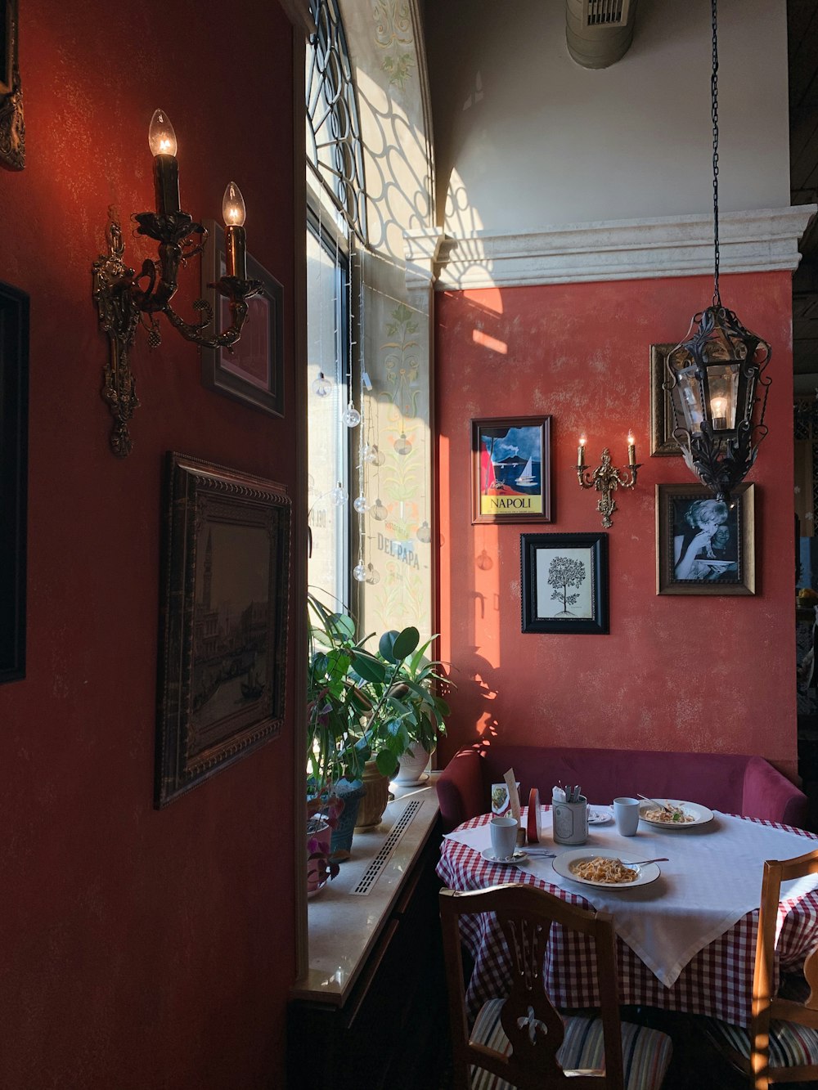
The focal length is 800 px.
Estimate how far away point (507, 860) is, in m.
2.492
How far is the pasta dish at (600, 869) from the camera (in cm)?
231.1
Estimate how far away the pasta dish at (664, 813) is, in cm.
282.4
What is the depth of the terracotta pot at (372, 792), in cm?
294.1
